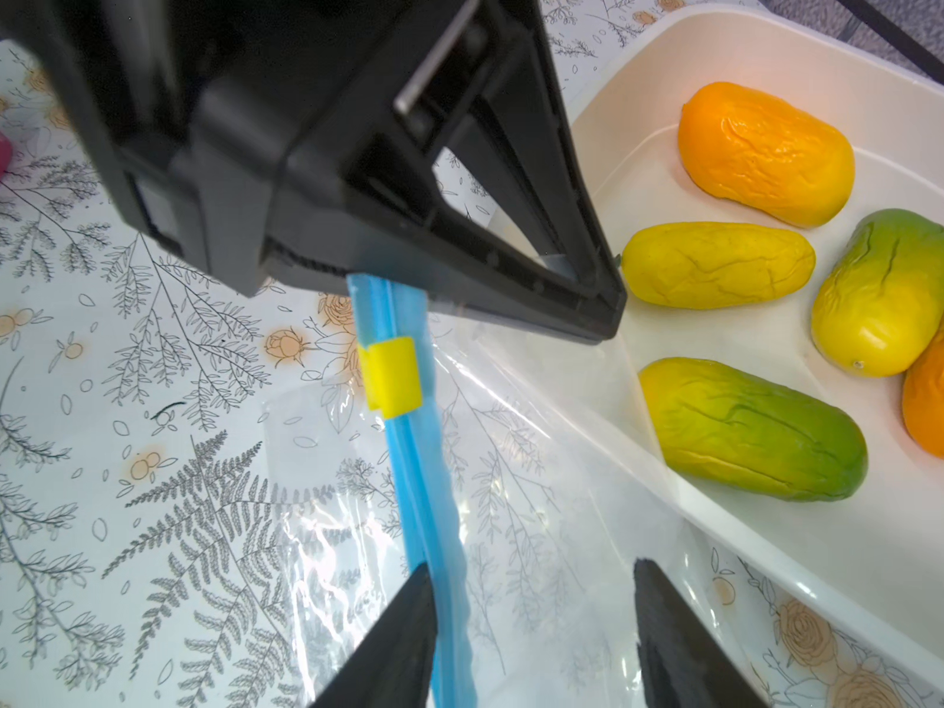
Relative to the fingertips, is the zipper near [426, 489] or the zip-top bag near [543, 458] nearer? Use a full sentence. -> Of the zipper near [426, 489] and the zip-top bag near [543, 458], the one the claw is nearest to is the zipper.
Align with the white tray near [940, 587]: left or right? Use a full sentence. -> To line up with the white tray near [940, 587], the gripper must shift right.
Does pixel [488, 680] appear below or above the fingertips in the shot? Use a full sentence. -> Pixel [488, 680] appears below the fingertips in the shot.
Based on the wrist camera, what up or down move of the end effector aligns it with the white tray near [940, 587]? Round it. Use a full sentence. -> From the hand camera's perspective, the white tray near [940, 587] is offset from the gripper centerline by 10 cm down.
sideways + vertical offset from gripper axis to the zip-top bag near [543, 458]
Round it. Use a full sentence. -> To line the gripper up with the zip-top bag near [543, 458] in its own frame, it should move 1 cm right and 5 cm down.
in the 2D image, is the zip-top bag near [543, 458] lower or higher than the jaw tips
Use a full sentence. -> The zip-top bag near [543, 458] is higher in the 2D image.
